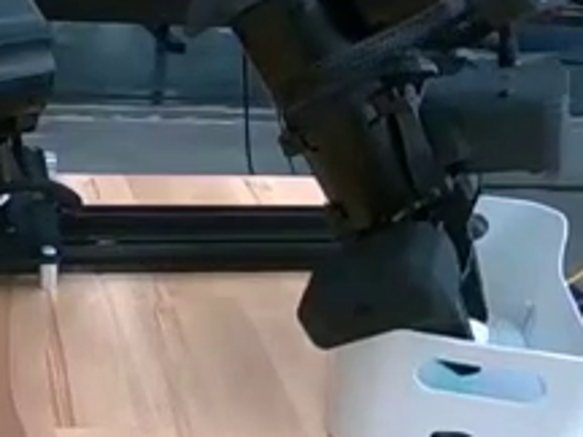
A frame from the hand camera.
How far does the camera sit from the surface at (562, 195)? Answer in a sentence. The estimated depth of the surface at (562, 195) from the camera is 3.64 m.
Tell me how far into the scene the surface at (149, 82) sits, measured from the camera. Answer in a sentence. From the viewpoint of this photo, the surface at (149, 82) is 3.52 m away.
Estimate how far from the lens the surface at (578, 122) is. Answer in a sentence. The surface at (578, 122) has a depth from the camera of 3.83 m.
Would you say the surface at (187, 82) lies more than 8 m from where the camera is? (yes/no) No.
